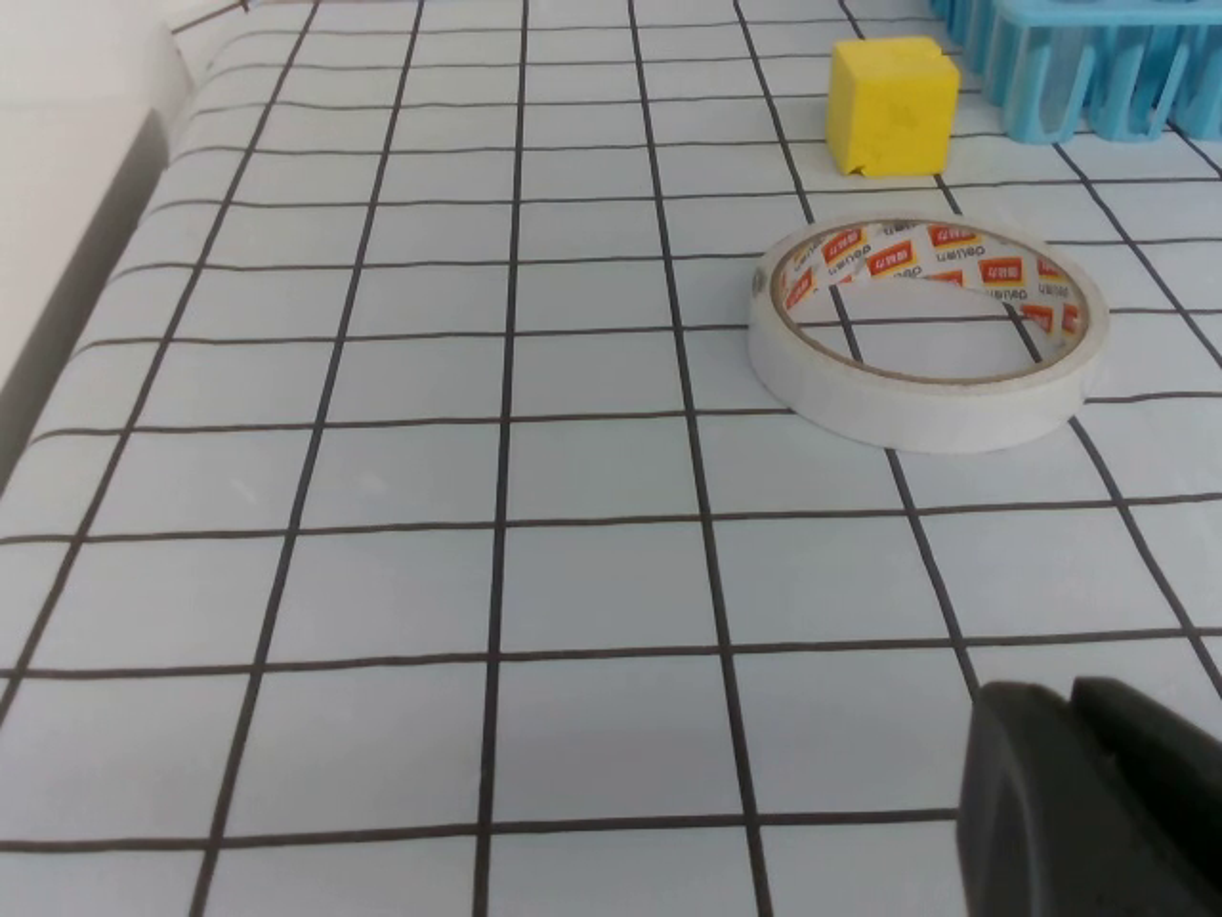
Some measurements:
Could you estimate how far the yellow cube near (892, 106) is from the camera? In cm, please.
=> approx. 40.6 cm
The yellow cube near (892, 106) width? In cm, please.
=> approx. 4.7 cm
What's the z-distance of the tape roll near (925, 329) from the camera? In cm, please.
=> approx. 34.6 cm
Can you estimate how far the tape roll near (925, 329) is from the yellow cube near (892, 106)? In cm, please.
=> approx. 10.4 cm
